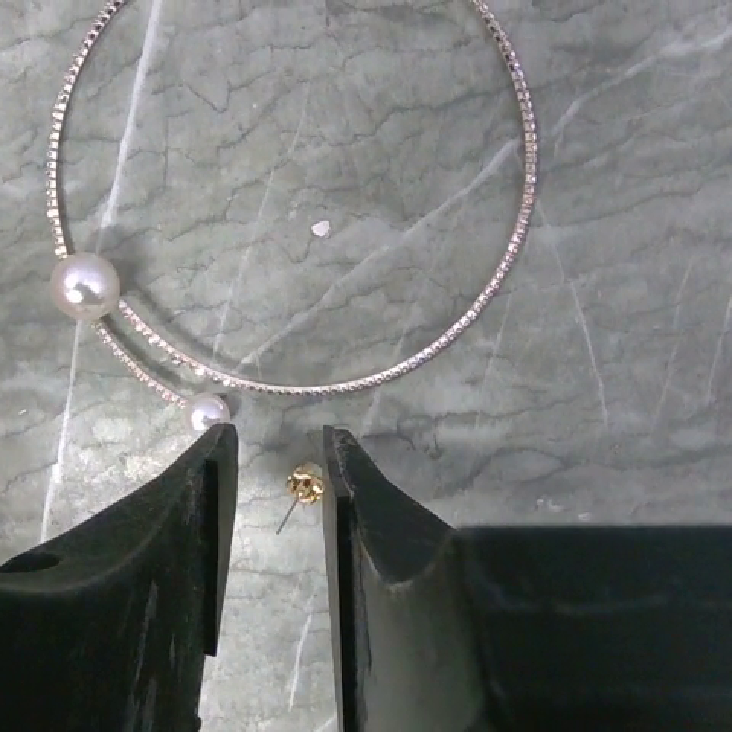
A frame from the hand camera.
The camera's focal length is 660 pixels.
**Question:** how far away is the small pearl at x=209, y=412 from the camera in this shot
**Answer:** About 15.9 centimeters.

**Question:** Give me the width of the large pearl at x=84, y=281, please.
**Answer:** About 1.5 centimeters.

**Question:** how far is the large pearl at x=84, y=281 from the small pearl at x=209, y=412 in real life
**Answer:** About 4.1 centimeters.

